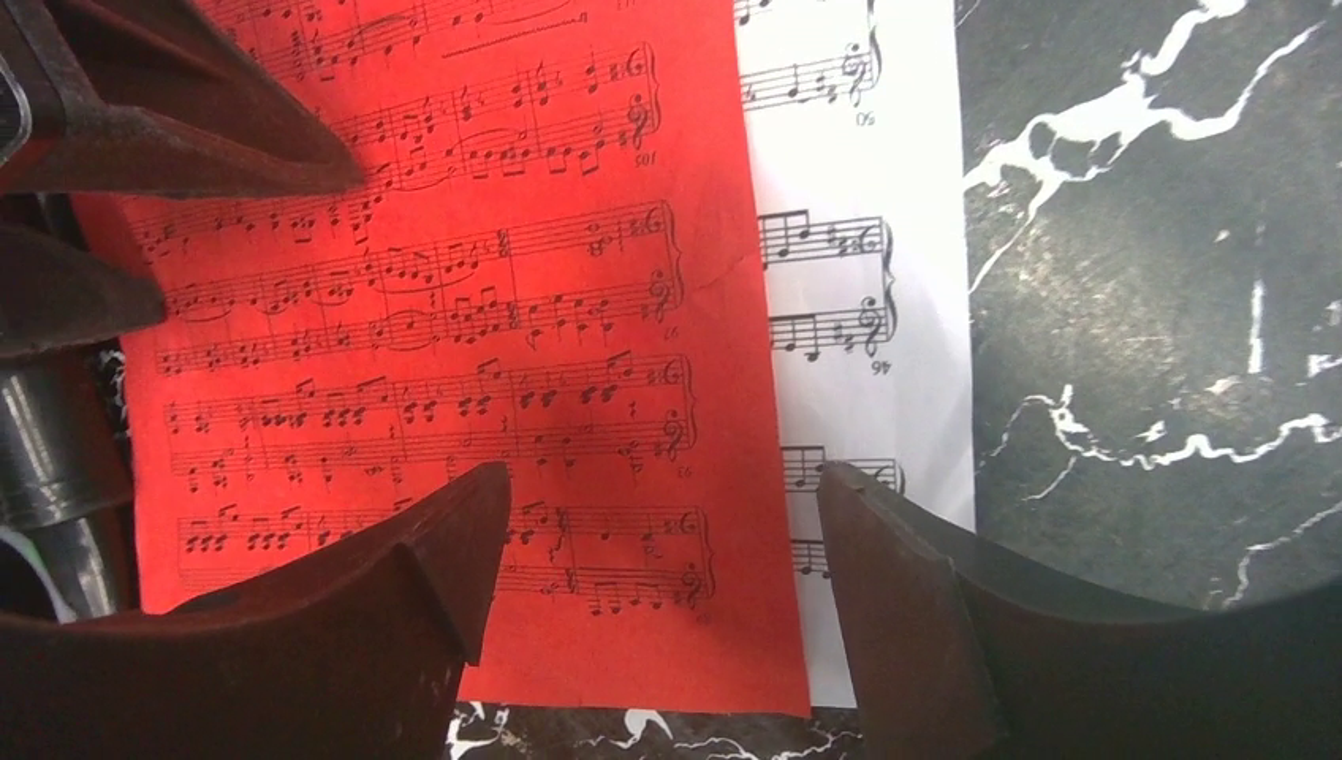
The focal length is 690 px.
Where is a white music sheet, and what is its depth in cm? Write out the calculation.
Location: (863, 285)
Edge pixels: (772, 355), (968, 342)
Apparent size = √((968 - 772)² + (355 - 342)²) = 196 px
Real size ≈ 4.1 cm
Depth = focal length × real size / apparent size = 690 × 4.1 / 196 = 14.4 cm
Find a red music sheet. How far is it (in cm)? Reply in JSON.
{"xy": [475, 317], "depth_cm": 17.5}
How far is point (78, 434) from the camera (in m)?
0.21
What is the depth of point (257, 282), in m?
0.19
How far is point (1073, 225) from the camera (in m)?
0.13
